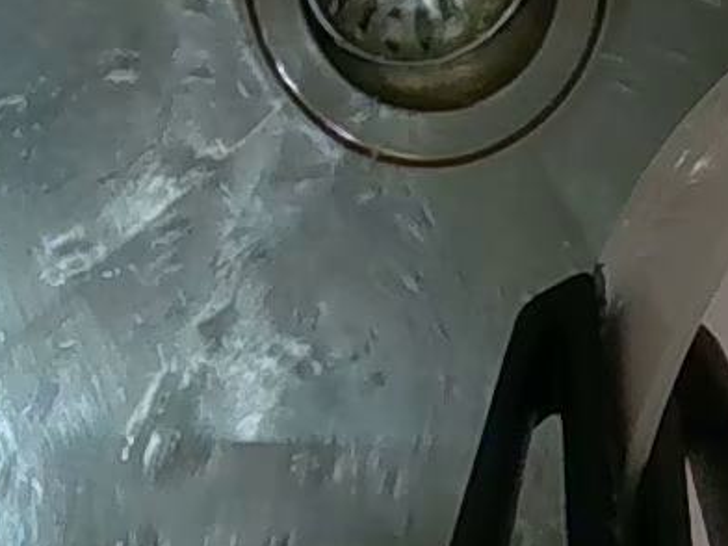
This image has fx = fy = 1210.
Q1. what depth is the spot at pixel (155, 439) at
Tell me briefly.
A1. I'd say 38.3 cm.

Q2. How far from the camera would you say the spot at pixel (260, 156) is? Tell me briefly.
A2. Approximately 37.6 cm.

Q3. What is the distance between the camera and the spot at pixel (223, 221)? Tell me briefly.
A3. I'd say 37.8 cm.

Q4. What's the camera's distance to the spot at pixel (86, 155)? Tell me briefly.
A4. About 36.0 cm.

Q5. how far away is the spot at pixel (125, 489) from the camera in this shot
Tell me briefly.
A5. 38.2 cm, roughly.

Q6. Camera distance of the spot at pixel (54, 288)? Tell me briefly.
A6. About 36.4 cm from the camera.

Q7. I want to know how far the spot at pixel (236, 62) is from the camera. Tell me briefly.
A7. Around 36.9 cm.

Q8. How far do you reckon the spot at pixel (54, 288) is from the spot at pixel (260, 156)? Tell me briefly.
A8. roughly 7.2 cm

